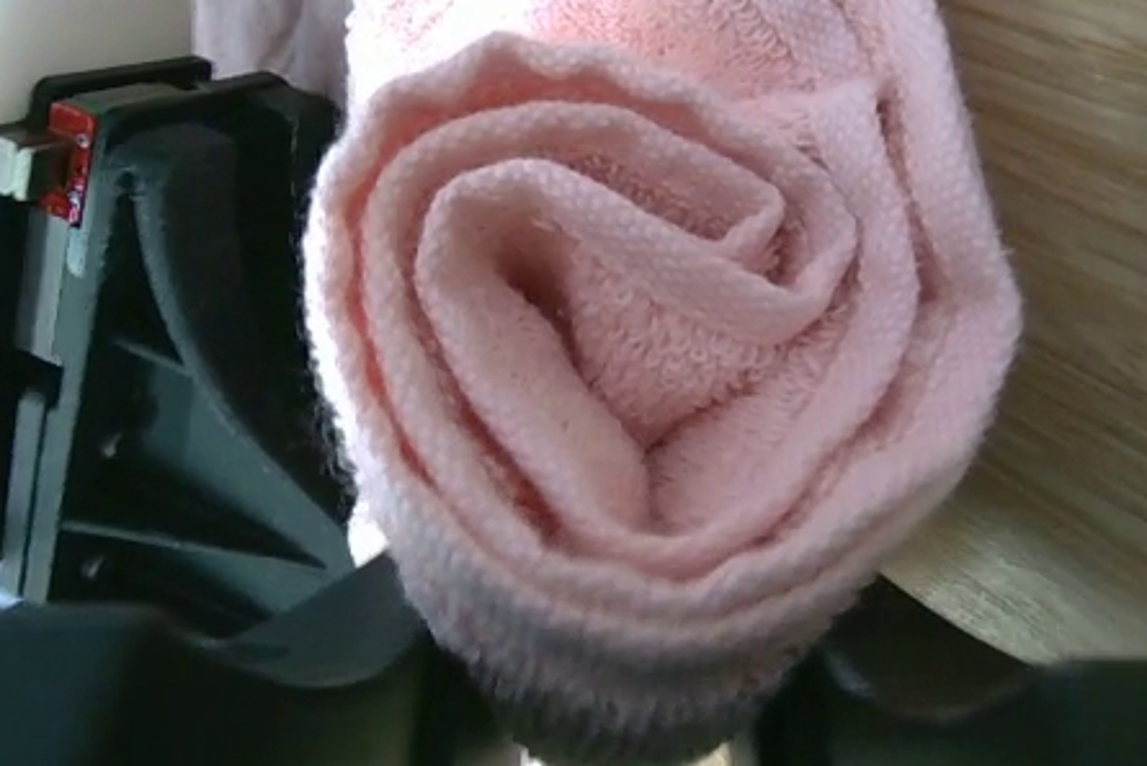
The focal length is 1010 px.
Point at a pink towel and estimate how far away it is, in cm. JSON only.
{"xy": [663, 297], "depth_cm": 9.4}
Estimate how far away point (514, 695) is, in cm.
8.5
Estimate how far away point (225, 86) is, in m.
0.189
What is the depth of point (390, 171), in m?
0.092
